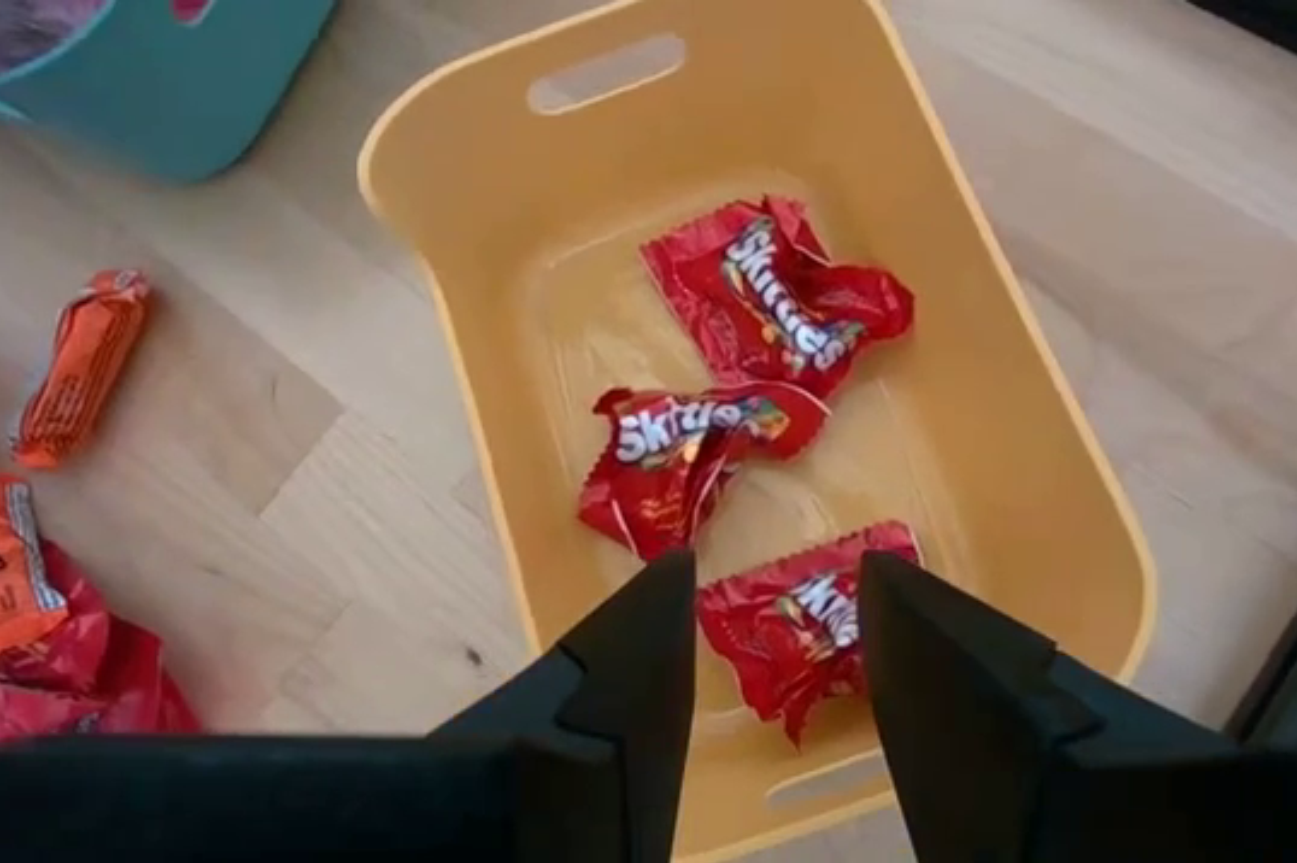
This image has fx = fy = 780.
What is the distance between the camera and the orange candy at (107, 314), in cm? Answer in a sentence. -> The camera sees the orange candy at (107, 314) at a depth of 27.0 cm.
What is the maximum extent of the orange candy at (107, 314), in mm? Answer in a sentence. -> The estimated length of the orange candy at (107, 314) is 75 mm.
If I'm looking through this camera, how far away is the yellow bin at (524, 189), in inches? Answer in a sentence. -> The distance from the camera to the yellow bin at (524, 189) is 9.6 in.
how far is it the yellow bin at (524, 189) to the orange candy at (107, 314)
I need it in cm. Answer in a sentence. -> The vector from the yellow bin at (524, 189) to the orange candy at (107, 314) has a length of 15.9 cm.
